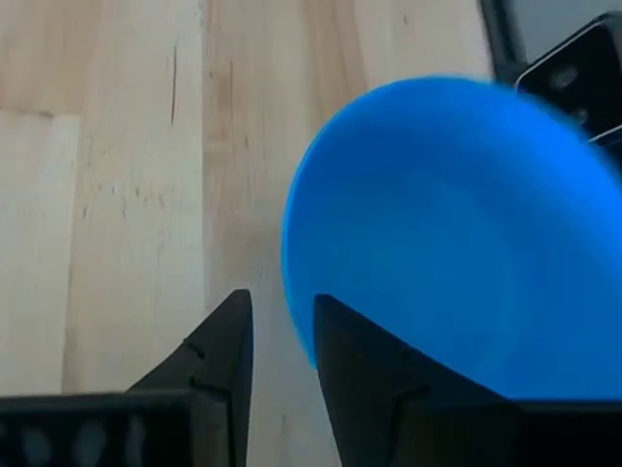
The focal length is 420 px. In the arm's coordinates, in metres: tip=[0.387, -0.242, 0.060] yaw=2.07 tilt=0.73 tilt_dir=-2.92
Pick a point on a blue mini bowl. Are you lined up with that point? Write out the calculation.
Blue mini bowl: at (463, 218)
Going straight down, the gripper lands at: (248, 331)
Offset right in the picture: about 0.085 m
Offset up in the picture: about 0.045 m
Picture right, in the arm's axes = (cos(yaw), sin(yaw)) = (cos(2.07), sin(2.07)) = (-0.479, 0.878)
Picture up, in the arm's axes = (-sin(yaw), cos(yaw)) = (-0.878, -0.479)
Move = offset right * picture right + offset up * picture up = 0.085 * (-0.479, 0.878) + 0.045 * (-0.878, -0.479) = (-0.080, 0.053) m
New position = tip + move = (0.387, -0.242) + (-0.080, 0.053) = (0.307, -0.189) m
Distance to move = sqrt((-0.080)^2 + 0.053^2) = 0.096 m
Lined up (within 0.02 m)? 0.096 >= 0.02, so no
